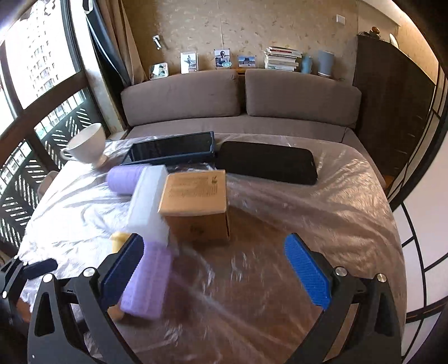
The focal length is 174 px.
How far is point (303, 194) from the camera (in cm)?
19.4
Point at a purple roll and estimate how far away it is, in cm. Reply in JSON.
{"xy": [148, 283], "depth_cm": 12.4}
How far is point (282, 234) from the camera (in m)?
0.166
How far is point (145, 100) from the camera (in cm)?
108.2
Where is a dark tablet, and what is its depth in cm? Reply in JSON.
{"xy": [173, 150], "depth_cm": 26.1}
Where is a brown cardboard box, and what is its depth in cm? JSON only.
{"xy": [196, 201], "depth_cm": 13.9}
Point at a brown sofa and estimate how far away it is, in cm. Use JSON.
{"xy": [238, 95], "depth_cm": 104.8}
